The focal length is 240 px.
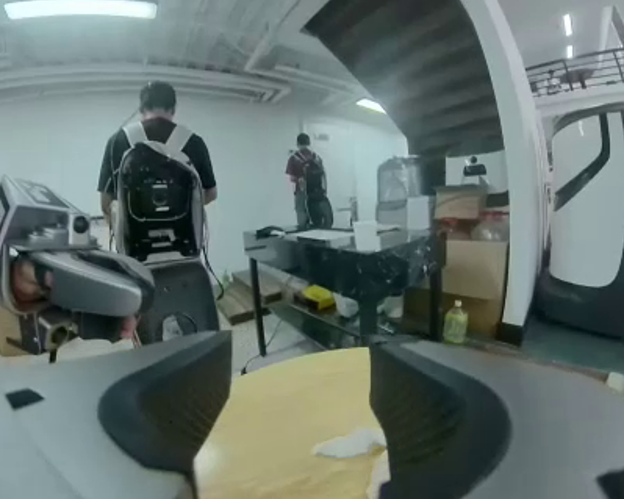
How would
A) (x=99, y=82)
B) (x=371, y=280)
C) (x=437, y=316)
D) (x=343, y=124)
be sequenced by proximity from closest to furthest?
(x=371, y=280)
(x=437, y=316)
(x=99, y=82)
(x=343, y=124)

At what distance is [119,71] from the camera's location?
163.5cm

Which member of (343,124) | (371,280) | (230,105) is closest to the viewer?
(371,280)

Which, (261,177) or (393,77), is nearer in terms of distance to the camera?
(393,77)

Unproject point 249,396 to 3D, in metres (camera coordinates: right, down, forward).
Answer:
(-0.093, 0.230, 0.338)

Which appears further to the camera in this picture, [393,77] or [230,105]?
[230,105]

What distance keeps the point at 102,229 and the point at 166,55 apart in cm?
216.3

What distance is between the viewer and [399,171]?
220.2cm

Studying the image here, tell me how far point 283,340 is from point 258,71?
2999 millimetres

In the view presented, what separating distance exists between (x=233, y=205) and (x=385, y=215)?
1.986 meters

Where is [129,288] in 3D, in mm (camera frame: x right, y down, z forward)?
(-129, 31, 143)

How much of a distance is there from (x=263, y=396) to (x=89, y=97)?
11.581 ft

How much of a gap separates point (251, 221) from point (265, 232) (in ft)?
7.275

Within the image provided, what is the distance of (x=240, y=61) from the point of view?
242.6 centimetres

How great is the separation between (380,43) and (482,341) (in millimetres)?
2578

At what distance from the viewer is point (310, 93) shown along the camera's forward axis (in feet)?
12.282

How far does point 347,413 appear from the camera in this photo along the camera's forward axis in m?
0.300

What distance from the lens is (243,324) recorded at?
208.9 centimetres

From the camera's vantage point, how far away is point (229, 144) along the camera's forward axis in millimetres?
2981

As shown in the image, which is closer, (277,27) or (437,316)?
(437,316)

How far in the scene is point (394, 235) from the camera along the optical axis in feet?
3.024

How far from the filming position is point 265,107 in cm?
325.6

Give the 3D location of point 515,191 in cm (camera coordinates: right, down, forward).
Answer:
(87.9, -22.2, 84.4)
